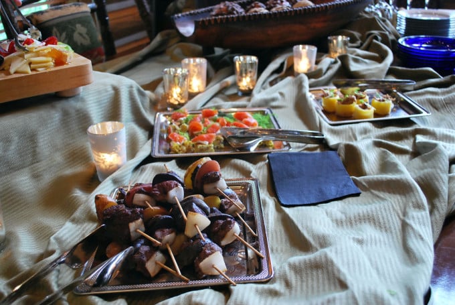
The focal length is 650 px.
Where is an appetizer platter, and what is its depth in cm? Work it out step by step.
Location: (178, 236)
Edges: (100, 242), (263, 222)
Apparent size = sqrt((263 - 100)^2 + (242 - 222)^2) = 164 px
True size: about 21.0 cm
Distance = focal length * true size / apparent size = 650 * 21.0 / 164 = 83.2 cm
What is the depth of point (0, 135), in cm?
95.5
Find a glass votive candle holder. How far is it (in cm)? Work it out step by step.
Location: (108, 147)
Edges: (107, 121), (108, 175)
Apparent size = sqrt((108 - 107)^2 + (175 - 121)^2) = 54 px
True size: about 8.5 cm
Distance = focal length * true size / apparent size = 650 * 8.5 / 54 = 102.3 cm
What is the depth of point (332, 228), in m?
0.886
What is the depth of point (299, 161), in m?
1.036
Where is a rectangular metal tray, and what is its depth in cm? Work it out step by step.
Location: (231, 255)
Edges: (77, 293), (265, 230)
Apparent size = sqrt((265 - 77)^2 + (293 - 230)^2) = 198 px
True size: about 24.8 cm
Distance = focal length * true size / apparent size = 650 * 24.8 / 198 = 81.4 cm
